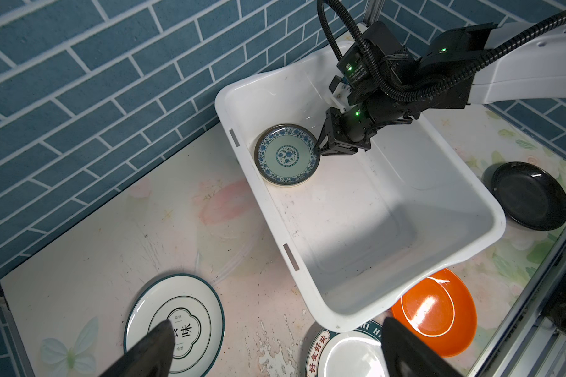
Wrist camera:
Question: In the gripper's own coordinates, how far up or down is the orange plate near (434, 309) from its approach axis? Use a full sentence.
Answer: The up/down move of the end effector in its own frame that lines it up with the orange plate near (434, 309) is 25.3 centimeters down.

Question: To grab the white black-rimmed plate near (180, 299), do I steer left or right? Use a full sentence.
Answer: With the gripper as reference, the white black-rimmed plate near (180, 299) sits to the left.

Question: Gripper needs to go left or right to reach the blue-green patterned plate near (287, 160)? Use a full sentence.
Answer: Compared with the jaws, the blue-green patterned plate near (287, 160) is off to the right.

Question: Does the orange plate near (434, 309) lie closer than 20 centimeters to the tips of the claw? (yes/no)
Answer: No

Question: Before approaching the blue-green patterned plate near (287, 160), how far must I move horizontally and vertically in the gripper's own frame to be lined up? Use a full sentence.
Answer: To line the gripper up with the blue-green patterned plate near (287, 160) in its own frame, it should move 3.3 centimeters to the right and 4.3 centimeters down.

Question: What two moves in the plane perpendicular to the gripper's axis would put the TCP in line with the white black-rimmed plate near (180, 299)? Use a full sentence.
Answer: The in-plane displacement from the gripper axis to the white black-rimmed plate near (180, 299) amounts to 17.9 centimeters to the left and 24.5 centimeters down.

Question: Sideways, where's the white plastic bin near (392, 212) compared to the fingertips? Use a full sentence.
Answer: In the left-right direction, the white plastic bin is displaced from the claw by 25.7 centimeters to the right.

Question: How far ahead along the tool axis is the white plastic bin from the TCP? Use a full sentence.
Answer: Projected onto the approach axis, the distance from the fingertips to the white plastic bin comes to 33.8 centimeters.

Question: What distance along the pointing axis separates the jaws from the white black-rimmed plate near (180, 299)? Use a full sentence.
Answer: The fingertips would come level with the white black-rimmed plate near (180, 299) after a forward move of 23.2 centimeters.

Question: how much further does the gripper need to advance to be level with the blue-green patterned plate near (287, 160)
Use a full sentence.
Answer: The axial distance from the jaws to the blue-green patterned plate near (287, 160) is 41.7 centimeters.

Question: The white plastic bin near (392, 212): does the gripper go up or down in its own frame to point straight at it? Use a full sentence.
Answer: To aim directly at the white plastic bin near (392, 212), the end effector must shift, in its own frame, down.

